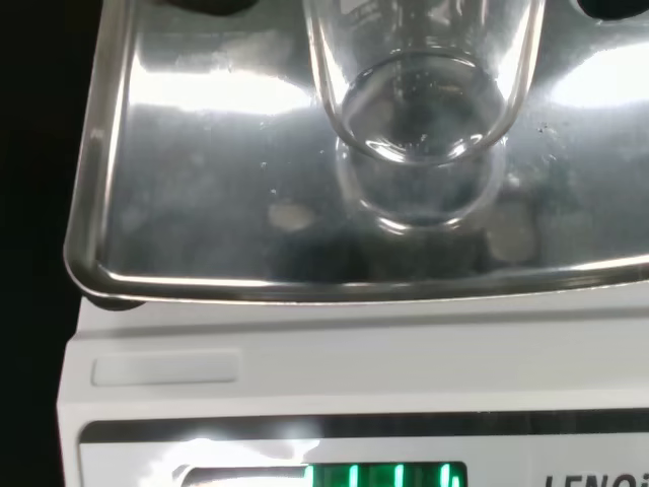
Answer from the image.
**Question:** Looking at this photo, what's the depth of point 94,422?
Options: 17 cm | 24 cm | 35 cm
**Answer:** 17 cm

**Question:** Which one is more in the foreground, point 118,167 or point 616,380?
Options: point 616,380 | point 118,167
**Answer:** point 616,380

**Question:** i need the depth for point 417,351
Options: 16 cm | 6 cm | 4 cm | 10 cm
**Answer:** 16 cm

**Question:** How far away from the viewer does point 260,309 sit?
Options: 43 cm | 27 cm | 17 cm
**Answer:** 17 cm

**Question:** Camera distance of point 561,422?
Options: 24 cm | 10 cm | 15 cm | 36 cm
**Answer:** 15 cm

